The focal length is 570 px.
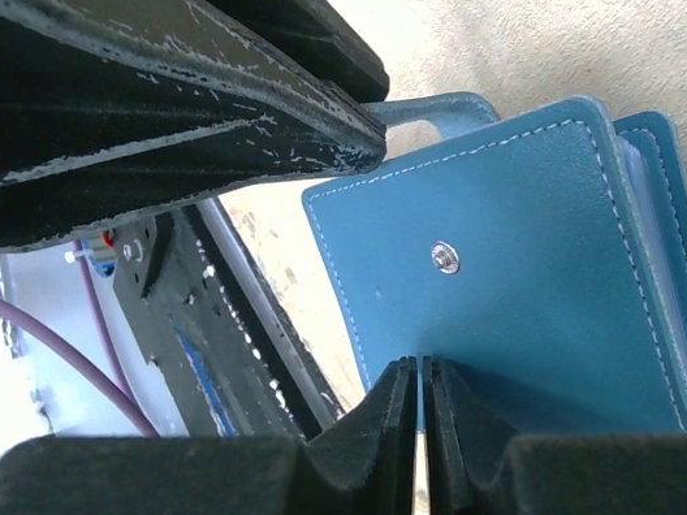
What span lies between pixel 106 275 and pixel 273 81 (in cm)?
36.9

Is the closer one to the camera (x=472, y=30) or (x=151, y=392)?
(x=472, y=30)

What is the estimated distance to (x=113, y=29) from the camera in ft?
0.230

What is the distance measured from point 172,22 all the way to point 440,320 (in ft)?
0.293

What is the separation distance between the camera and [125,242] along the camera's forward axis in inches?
14.51

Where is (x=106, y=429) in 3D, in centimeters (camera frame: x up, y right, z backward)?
(-15.3, -20.7, -53.8)

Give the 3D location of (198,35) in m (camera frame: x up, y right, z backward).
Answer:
(0.031, -0.020, -0.082)

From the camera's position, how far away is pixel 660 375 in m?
0.096

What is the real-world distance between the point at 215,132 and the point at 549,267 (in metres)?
0.069

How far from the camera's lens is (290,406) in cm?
26.0

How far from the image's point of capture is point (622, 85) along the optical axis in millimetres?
115

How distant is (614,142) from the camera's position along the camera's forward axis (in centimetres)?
9.3

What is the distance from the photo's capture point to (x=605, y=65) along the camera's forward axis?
0.117 meters

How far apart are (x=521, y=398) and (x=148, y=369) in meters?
0.322

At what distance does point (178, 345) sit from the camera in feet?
1.118

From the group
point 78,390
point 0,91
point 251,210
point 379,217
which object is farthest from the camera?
point 78,390

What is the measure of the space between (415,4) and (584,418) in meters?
0.120

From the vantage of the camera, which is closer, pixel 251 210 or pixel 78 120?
pixel 78 120

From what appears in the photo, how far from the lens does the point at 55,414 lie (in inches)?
28.06

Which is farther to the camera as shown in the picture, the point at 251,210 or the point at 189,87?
the point at 251,210

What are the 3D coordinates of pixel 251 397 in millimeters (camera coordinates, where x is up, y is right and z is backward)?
(-68, -43, -286)

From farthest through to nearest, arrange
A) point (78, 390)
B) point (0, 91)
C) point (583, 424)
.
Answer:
point (78, 390) → point (583, 424) → point (0, 91)

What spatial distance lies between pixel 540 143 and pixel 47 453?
9.2cm
